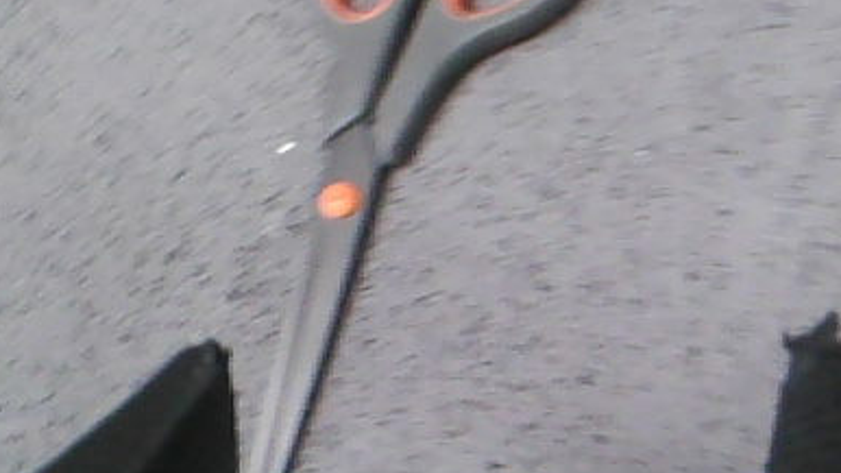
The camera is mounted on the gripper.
The Euclidean distance from the gripper fingertips to the scissors is 19.2 centimetres.
